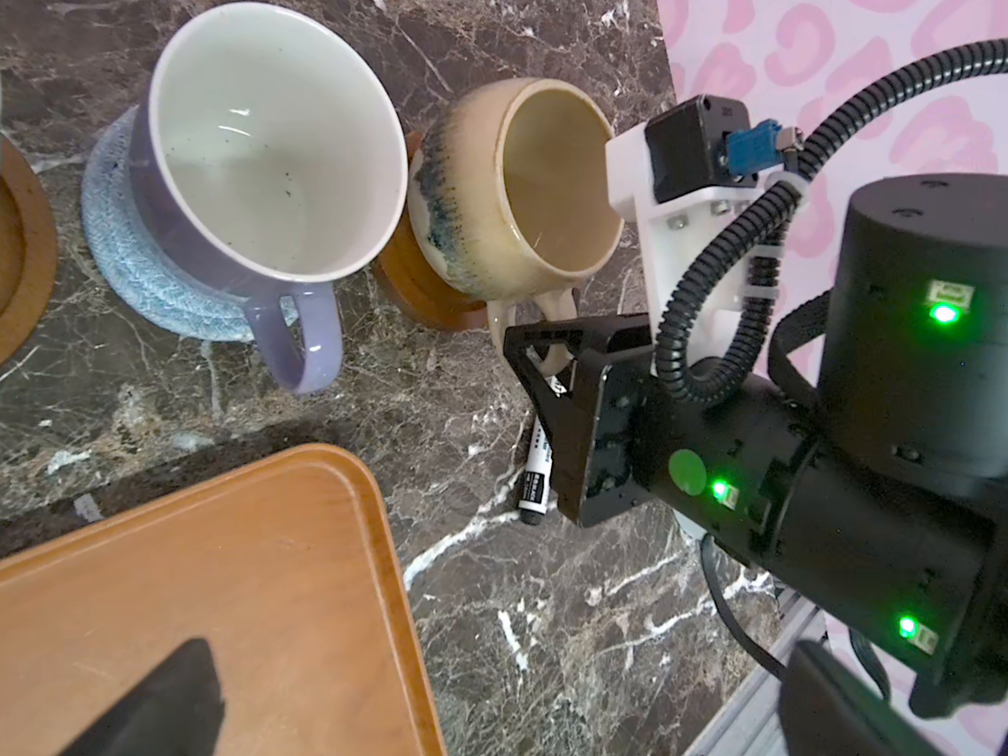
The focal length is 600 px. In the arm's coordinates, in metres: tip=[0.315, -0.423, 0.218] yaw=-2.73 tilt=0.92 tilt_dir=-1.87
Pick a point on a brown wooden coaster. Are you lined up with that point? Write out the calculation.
Brown wooden coaster: pixel (422, 292)
Where the gripper would land if lowered straight down: (180, 534)
Error right in the picture: about 0.105 m
Error up in the picture: about 0.109 m
Picture right, in the arm's axes = (cos(yaw), sin(yaw)) = (cos(-2.73), sin(-2.73)) = (-0.916, -0.400)
Picture up, in the arm's axes = (-sin(yaw), cos(yaw)) = (0.400, -0.916)
Move = error right * picture right + error up * picture up = 0.105 * (-0.916, -0.400) + 0.109 * (0.400, -0.916) = (-0.053, -0.142) m
New position = tip + move = (0.315, -0.423) + (-0.053, -0.142) = (0.262, -0.565) m
Distance to move = sqrt((-0.053)^2 + (-0.142)^2) = 0.152 m
Lined up (within 0.02 m)? 0.152 >= 0.02, so no
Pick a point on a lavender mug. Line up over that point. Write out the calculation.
Lavender mug: pixel (264, 143)
Where the gripper would land if lowered straight down: (180, 534)
Error right in the picture: about 0.018 m
Error up in the picture: about 0.160 m
Picture right, in the arm's axes = (cos(yaw), sin(yaw)) = (cos(-2.73), sin(-2.73)) = (-0.916, -0.400)
Picture up, in the arm's axes = (-sin(yaw), cos(yaw)) = (0.400, -0.916)
Move = error right * picture right + error up * picture up = 0.018 * (-0.916, -0.400) + 0.160 * (0.400, -0.916) = (0.048, -0.154) m
New position = tip + move = (0.315, -0.423) + (0.048, -0.154) = (0.363, -0.577) m
Distance to move = sqrt(0.048^2 + (-0.154)^2) = 0.161 m
Lined up to begin with (within 0.02 m)? 0.161 >= 0.02, so no
